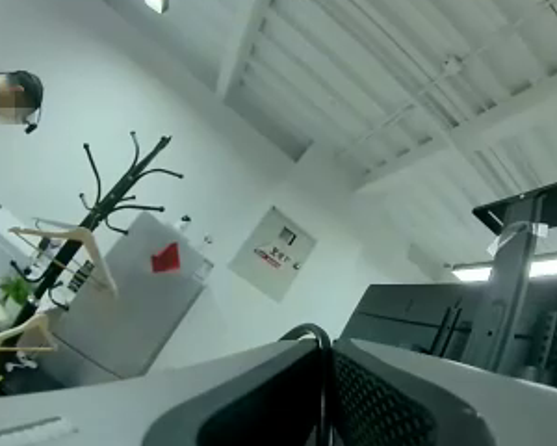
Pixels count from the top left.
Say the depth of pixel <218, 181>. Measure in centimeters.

Looking through the camera, pixel <218, 181> is about 223.1 cm away.

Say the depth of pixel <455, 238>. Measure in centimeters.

Looking through the camera, pixel <455, 238> is about 236.0 cm away.

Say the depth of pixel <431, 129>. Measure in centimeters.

Looking through the camera, pixel <431, 129> is about 160.9 cm away.

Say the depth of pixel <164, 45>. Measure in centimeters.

Looking through the camera, pixel <164, 45> is about 233.0 cm away.

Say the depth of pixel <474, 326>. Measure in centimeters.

Looking through the camera, pixel <474, 326> is about 34.5 cm away.

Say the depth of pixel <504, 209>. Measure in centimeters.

Looking through the camera, pixel <504, 209> is about 43.7 cm away.

